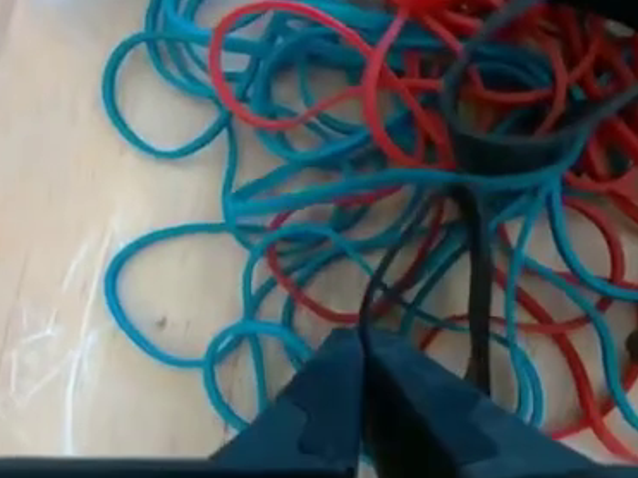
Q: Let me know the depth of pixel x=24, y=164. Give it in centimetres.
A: about 14.8 centimetres
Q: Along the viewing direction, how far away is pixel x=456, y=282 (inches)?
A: about 5.1 inches
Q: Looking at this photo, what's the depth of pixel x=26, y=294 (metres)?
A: about 0.141 metres
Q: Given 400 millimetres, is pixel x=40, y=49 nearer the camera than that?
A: yep
